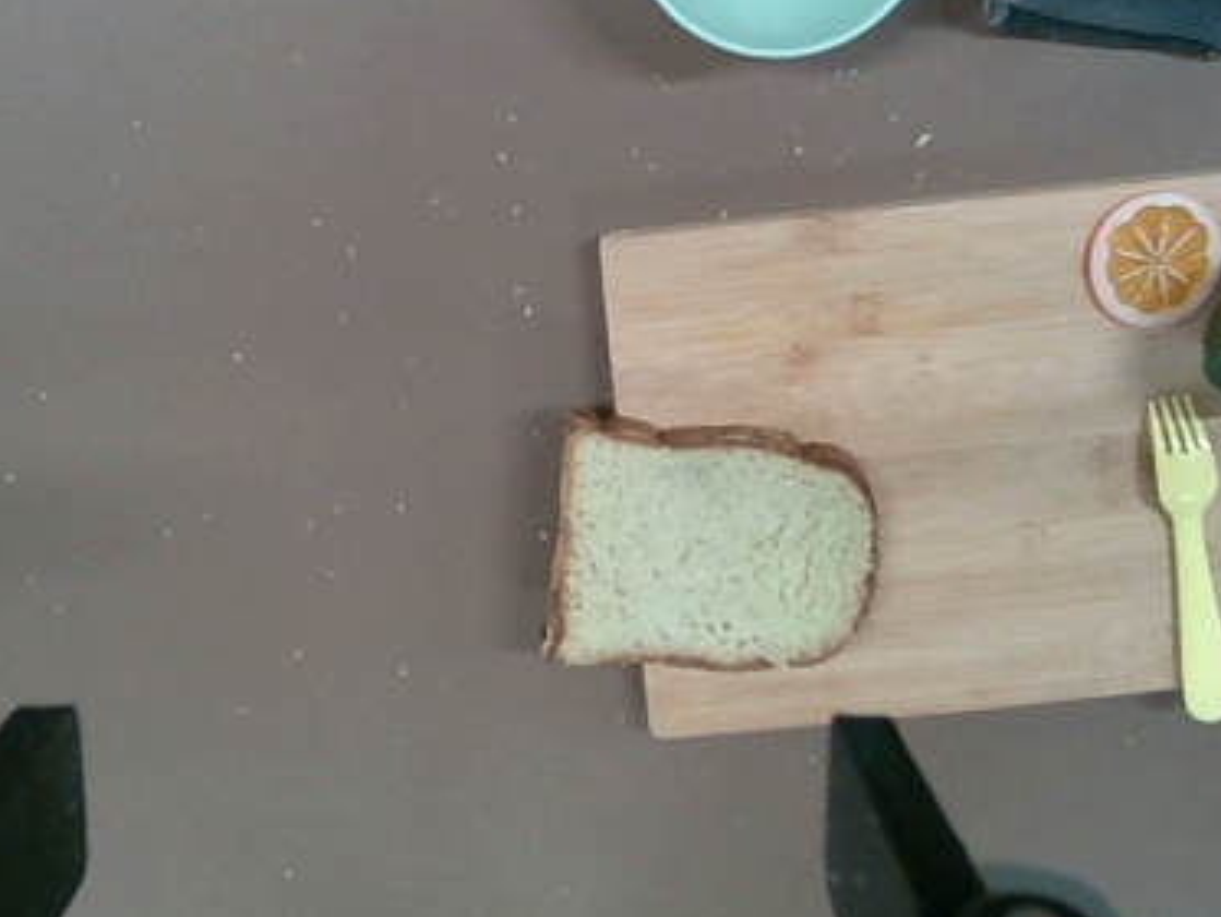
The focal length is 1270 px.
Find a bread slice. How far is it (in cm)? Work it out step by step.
Pixel: (715, 542)
Opposite edges: (559, 536), (875, 561)
Apparent size = sqrt((875 - 559)^2 + (561 - 536)^2) = 317 px
Real size ≈ 13.9 cm
Depth = focal length * real size / apparent size = 1270 * 13.9 / 317 = 55.7 cm
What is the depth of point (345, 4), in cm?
53.7
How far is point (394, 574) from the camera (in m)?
0.594
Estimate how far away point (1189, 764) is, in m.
0.607
